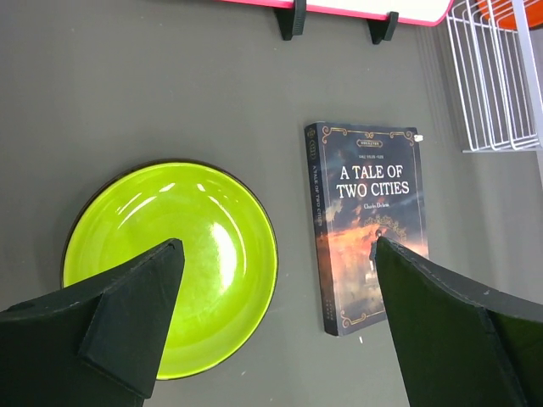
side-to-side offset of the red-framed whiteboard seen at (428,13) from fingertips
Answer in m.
Probably 0.191 m right.
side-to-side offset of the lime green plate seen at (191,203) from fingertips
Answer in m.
Probably 0.068 m left.
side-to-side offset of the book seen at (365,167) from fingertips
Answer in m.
Probably 0.092 m right.
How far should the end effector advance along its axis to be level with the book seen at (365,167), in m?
0.176 m more.
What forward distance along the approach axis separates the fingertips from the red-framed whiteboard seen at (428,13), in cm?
Still 37.8 cm.
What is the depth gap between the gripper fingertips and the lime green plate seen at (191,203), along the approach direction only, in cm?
Around 8.5 cm to go.
